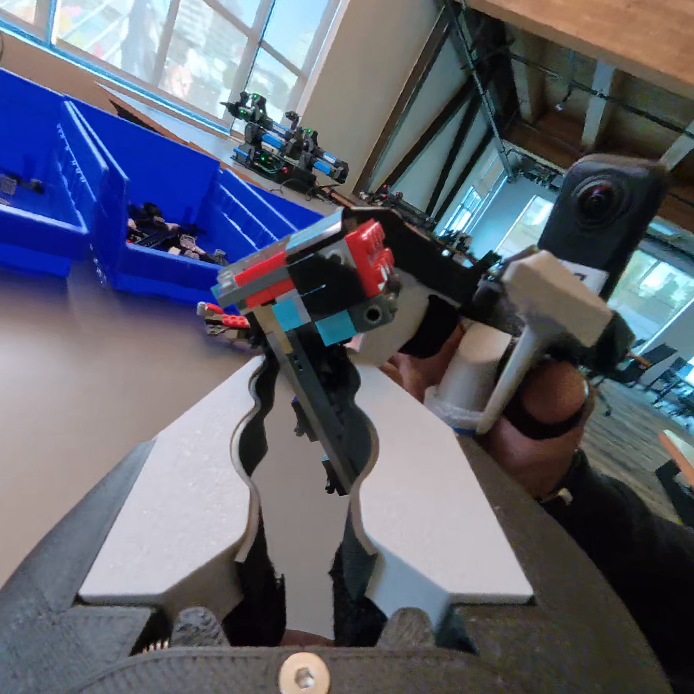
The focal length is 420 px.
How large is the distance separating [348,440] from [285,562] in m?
0.159

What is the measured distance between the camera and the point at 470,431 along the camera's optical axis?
0.653 feet

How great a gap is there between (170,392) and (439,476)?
26.8cm

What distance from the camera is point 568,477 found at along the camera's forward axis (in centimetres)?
25.0

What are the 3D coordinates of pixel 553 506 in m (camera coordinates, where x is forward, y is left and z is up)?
(0.246, -0.118, -0.095)

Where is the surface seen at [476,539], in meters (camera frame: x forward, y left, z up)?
(0.071, -0.022, -0.034)

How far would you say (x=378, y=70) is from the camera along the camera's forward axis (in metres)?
4.935

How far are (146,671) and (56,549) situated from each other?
0.101 feet

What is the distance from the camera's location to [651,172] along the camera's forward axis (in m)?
0.222

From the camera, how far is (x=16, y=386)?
232 millimetres

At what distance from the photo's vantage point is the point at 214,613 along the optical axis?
0.064m

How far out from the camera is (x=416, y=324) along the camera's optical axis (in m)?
0.204

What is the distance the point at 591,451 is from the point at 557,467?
13.758 feet

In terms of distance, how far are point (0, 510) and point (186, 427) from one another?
0.153 m

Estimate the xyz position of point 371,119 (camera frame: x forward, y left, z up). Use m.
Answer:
(5.338, -0.242, 2.583)

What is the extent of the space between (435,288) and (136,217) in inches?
20.23

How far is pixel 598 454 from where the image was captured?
3794mm

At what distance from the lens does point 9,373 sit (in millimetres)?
237
